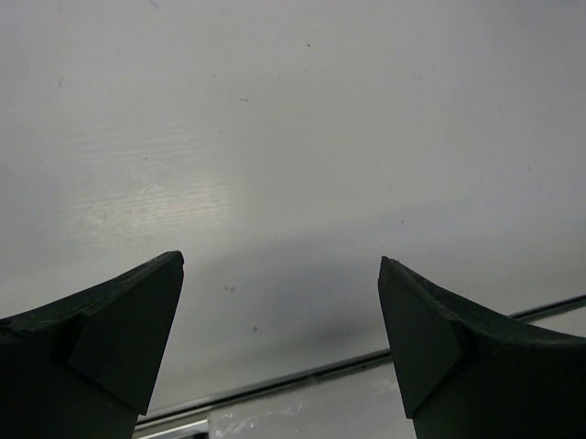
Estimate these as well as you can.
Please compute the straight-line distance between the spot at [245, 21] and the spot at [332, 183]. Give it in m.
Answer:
Somewhere around 0.159 m.
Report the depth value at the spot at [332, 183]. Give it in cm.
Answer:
Approximately 31.8 cm.
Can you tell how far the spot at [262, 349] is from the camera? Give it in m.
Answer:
That's 0.303 m.
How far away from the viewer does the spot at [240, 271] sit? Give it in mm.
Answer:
302 mm.
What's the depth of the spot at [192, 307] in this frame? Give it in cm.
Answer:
I'd estimate 29.4 cm.
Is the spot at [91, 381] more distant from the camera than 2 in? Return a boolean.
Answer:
True
